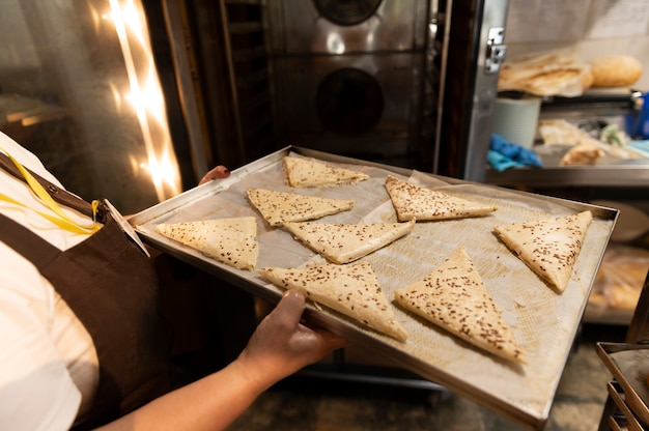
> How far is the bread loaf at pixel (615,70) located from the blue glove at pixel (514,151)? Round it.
Approximately 0.5 m.
